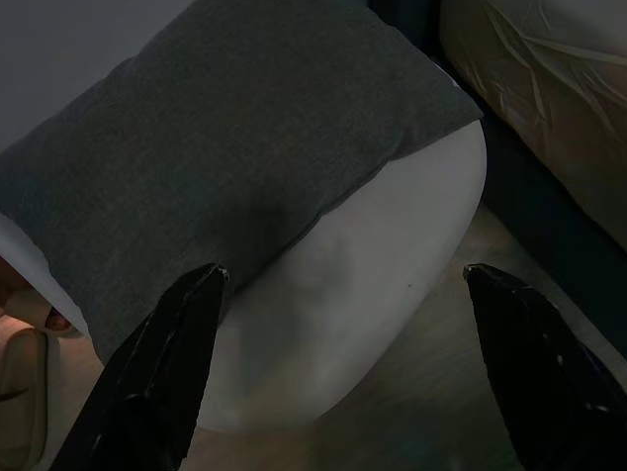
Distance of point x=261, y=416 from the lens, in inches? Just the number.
14.4
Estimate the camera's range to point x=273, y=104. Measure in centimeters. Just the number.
32.0
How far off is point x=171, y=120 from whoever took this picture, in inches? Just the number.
12.4
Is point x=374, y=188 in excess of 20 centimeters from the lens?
yes
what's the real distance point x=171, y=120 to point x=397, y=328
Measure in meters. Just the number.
0.281
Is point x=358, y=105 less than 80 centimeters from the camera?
yes
